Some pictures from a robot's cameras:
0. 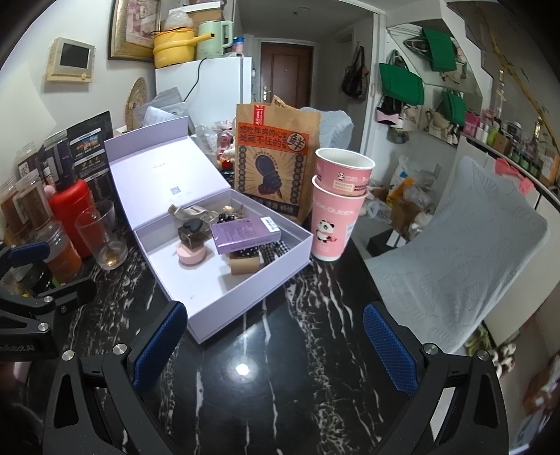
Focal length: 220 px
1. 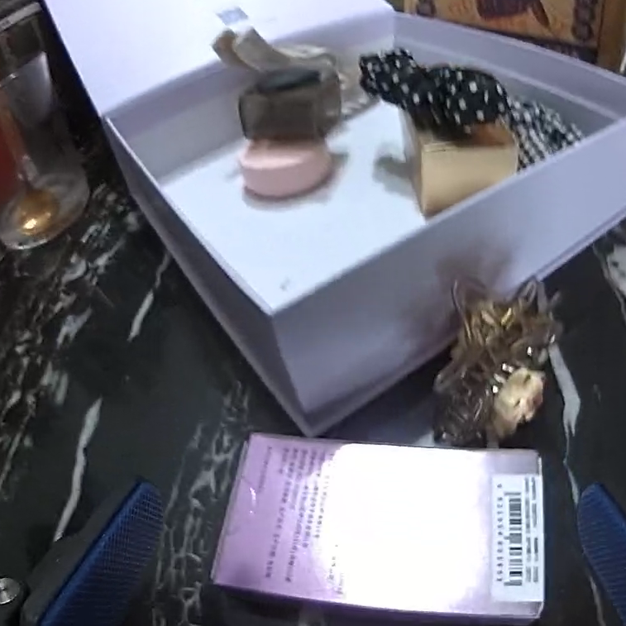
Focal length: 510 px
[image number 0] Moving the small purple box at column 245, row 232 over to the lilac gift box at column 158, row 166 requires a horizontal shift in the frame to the left.
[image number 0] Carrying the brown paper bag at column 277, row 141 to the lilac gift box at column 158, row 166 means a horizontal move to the left in the frame.
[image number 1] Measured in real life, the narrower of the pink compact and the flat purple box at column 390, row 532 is the pink compact.
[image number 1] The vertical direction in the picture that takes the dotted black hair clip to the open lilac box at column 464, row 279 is down.
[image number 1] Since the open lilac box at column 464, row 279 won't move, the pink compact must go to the right in the image to meet it.
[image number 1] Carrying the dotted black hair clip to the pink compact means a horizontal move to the left in the frame.
